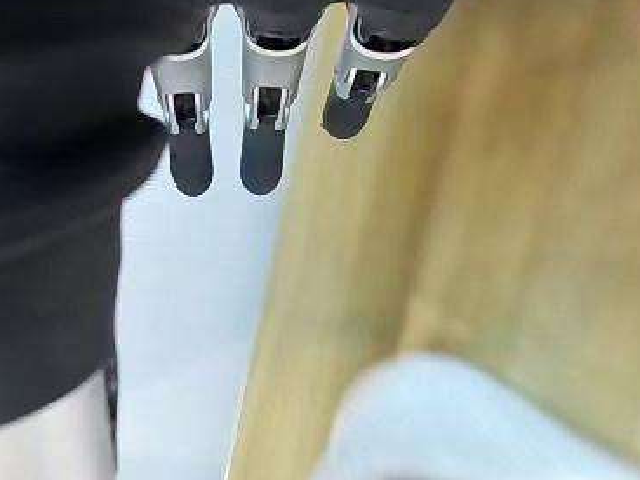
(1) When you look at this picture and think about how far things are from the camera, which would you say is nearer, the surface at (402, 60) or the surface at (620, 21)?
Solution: the surface at (402, 60)
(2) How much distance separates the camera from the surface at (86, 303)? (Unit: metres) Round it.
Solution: 0.06 m
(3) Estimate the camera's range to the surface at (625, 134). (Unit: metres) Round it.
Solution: 0.21 m
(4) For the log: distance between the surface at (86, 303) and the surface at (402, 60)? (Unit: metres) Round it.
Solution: 0.09 m
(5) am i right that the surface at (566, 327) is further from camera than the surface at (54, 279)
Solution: yes
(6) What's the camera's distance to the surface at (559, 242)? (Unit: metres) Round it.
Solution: 0.22 m
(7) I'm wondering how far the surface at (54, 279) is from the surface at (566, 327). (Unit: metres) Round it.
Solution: 0.20 m
